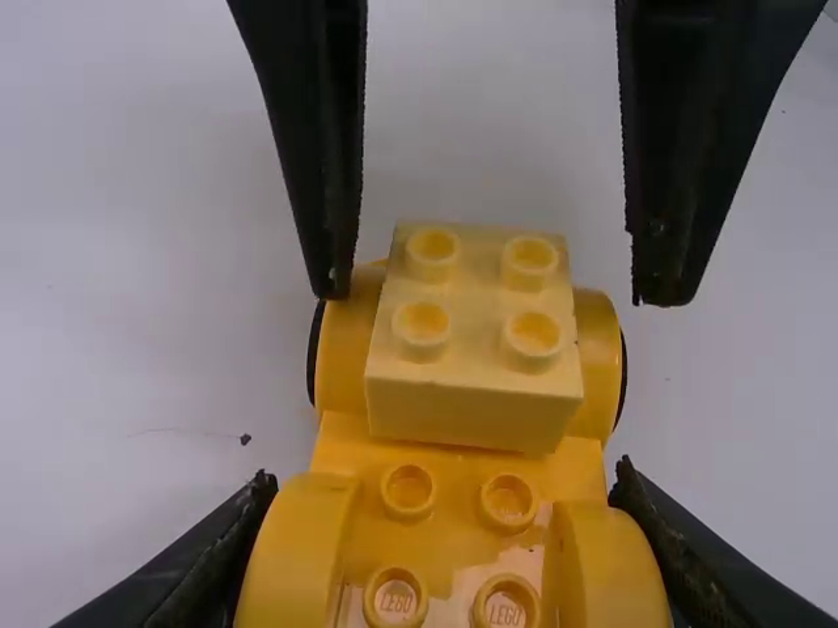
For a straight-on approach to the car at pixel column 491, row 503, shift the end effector 1.0 centimetres to the right and 0.7 centimetres up.
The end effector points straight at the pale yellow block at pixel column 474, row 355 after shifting 0.6 centimetres to the right and 3.2 centimetres up.
